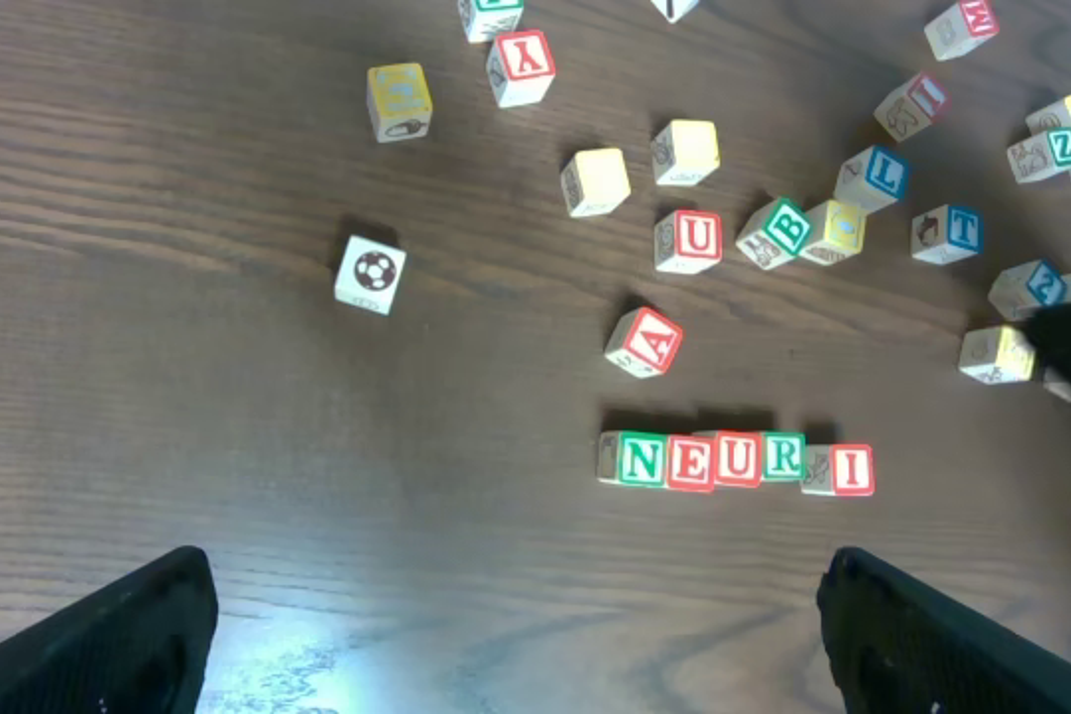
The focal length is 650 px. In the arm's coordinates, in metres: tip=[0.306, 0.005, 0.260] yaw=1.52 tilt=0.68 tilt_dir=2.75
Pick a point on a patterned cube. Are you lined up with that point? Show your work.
Patterned cube: at (691, 229)
Where the gripper would land if lowered straight down: (383, 504)
Offset right in the picture ≈ 0.173 m
Offset up in the picture ≈ 0.163 m
Picture right, in the arm's axes = (cos(yaw), sin(yaw)) = (cos(1.52), sin(1.52)) = (0.051, 0.999)
Picture up, in the arm's axes = (-sin(yaw), cos(yaw)) = (-0.999, 0.051)
Move = offset right × picture right + offset up × picture up = 0.173 × (0.051, 0.999) + 0.163 × (-0.999, 0.051) = (-0.154, 0.181) m
Goal = tip + move = (0.306, 0.005) + (-0.154, 0.181) = (0.152, 0.186) m
Distance to move = √((-0.154)² + 0.181²) = 0.238 m
Lined up (within 0.02 m)? 0.238 ≥ 0.02, so no
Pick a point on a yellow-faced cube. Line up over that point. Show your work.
Yellow-faced cube: at (594, 177)
Where the gripper would land if lowered straight down: (383, 504)
Offset right in the picture ≈ 0.110 m
Offset up in the picture ≈ 0.187 m
Picture right, in the arm's axes = (cos(yaw), sin(yaw)) = (cos(1.52), sin(1.52)) = (0.051, 0.999)
Picture up, in the arm's axes = (-sin(yaw), cos(yaw)) = (-0.999, 0.051)
Move = offset right × picture right + offset up × picture up = 0.110 × (0.051, 0.999) + 0.187 × (-0.999, 0.051) = (-0.181, 0.119) m
Goal = tip + move = (0.306, 0.005) + (-0.181, 0.119) = (0.125, 0.124) m
Distance to move = √((-0.181)² + 0.119²) = 0.217 m
Already lined up (within 0.02 m)? 0.217 ≥ 0.02, so no
